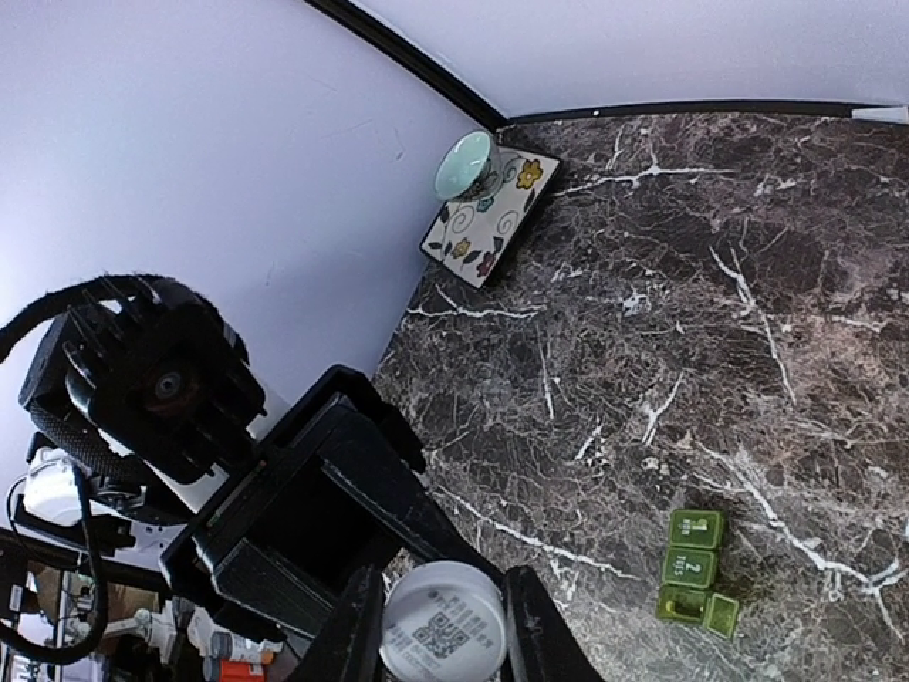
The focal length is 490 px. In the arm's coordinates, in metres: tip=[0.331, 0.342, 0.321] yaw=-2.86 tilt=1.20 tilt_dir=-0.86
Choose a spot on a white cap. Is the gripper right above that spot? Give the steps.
White cap: pixel (443, 621)
Going straight down, the gripper lands at: (442, 589)
Offset right in the image ≈ 0.007 m
Offset up in the image ≈ -0.007 m
Image right, in the arm's axes = (cos(yaw), sin(yaw)) = (cos(-2.86), sin(-2.86)) = (-0.961, -0.278)
Image up, in the arm's axes = (-sin(yaw), cos(yaw)) = (0.278, -0.961)
Move = offset right × image right + offset up × image up = 0.007 × (-0.961, -0.278) + (-0.007) × (0.278, -0.961) = (-0.009, 0.005) m
Goal = tip + move = (0.331, 0.342) + (-0.009, 0.005) = (0.322, 0.347) m
Length of the move = √((-0.009)² + 0.005²) = 0.010 m
Lined up (within 0.02 m)? 0.010 < 0.02, so yes
